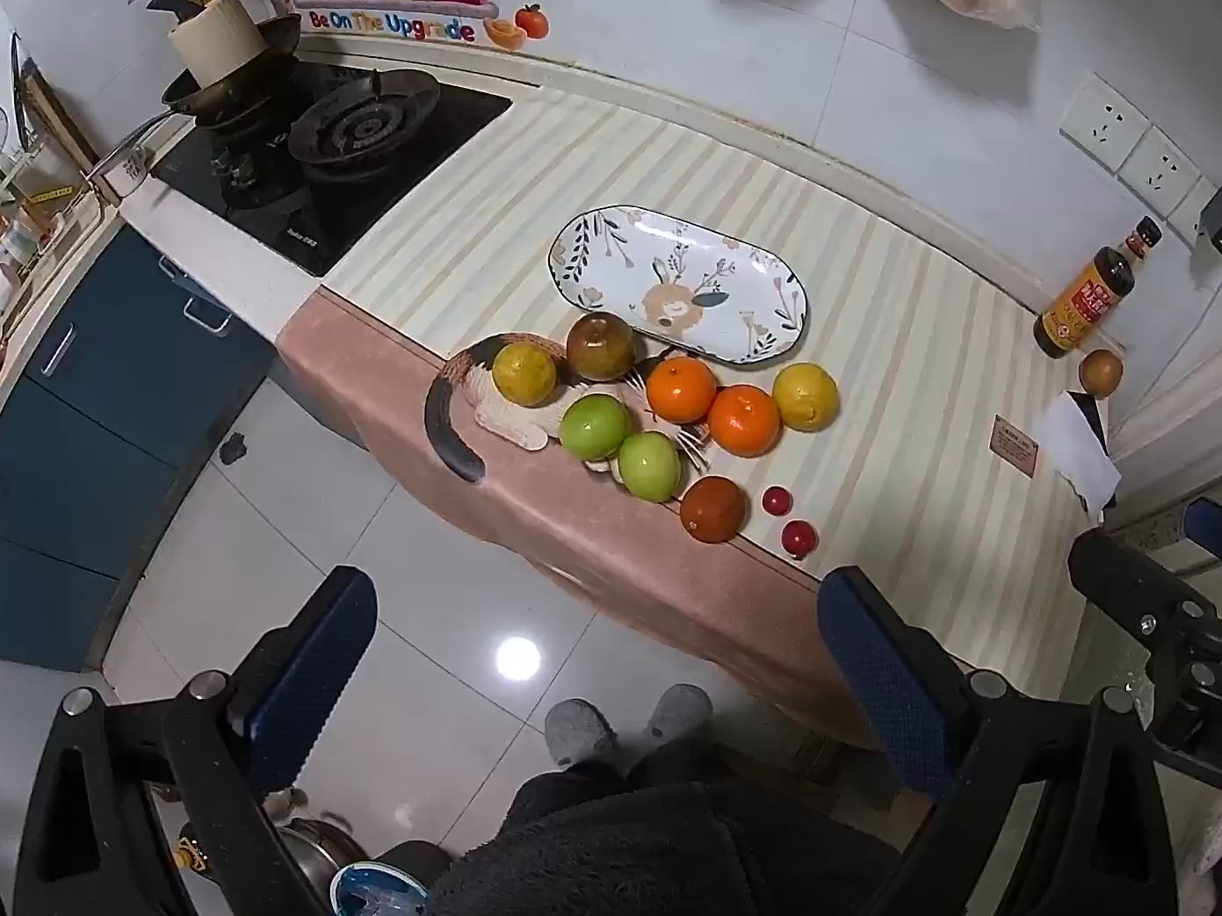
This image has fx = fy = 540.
Prompt: Does a 3.1 cm opening suffice to grasp the yellow-green fruit at column 524, row 372 across its width? Return a boolean.
Response: False

Prompt: Can u tell how long the floral plate at column 690, row 284 is
I need it in cm. Just the number.
Response: 28.0

Prompt: Report the depth value at the yellow-green fruit at column 524, row 372. I need it in cm. Just the number.
Response: 47.7

